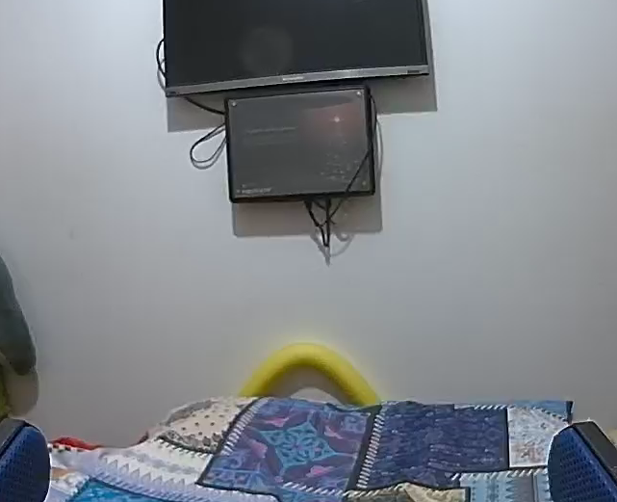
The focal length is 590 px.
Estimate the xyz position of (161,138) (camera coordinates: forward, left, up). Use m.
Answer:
(1.687, 0.430, 0.331)

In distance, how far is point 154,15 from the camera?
166.1 centimetres

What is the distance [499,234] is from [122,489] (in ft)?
3.961

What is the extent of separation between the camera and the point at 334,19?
152.8cm

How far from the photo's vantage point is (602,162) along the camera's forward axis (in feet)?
4.999

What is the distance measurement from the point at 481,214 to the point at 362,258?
13.87 inches

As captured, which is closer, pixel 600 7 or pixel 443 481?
pixel 443 481

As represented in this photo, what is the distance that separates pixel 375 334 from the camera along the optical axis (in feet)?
5.414

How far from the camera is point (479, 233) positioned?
1588 millimetres

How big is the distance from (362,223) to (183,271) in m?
0.534

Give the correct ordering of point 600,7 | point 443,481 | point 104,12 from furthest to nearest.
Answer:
1. point 104,12
2. point 600,7
3. point 443,481

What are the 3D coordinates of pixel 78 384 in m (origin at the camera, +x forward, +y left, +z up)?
(1.777, 0.737, -0.427)

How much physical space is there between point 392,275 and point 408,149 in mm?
346

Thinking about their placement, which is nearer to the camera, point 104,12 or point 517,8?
point 517,8

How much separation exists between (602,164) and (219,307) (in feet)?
3.842

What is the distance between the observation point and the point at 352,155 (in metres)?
1.543

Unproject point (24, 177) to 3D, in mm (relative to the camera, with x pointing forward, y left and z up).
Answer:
(1752, 910, 239)

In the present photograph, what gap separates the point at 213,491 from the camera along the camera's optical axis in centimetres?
73.2

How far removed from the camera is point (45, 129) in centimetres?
173.3

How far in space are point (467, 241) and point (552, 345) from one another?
1.285 feet

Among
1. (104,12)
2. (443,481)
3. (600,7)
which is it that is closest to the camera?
(443,481)

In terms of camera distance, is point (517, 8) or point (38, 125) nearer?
point (517, 8)

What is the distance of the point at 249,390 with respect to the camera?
1.681 metres
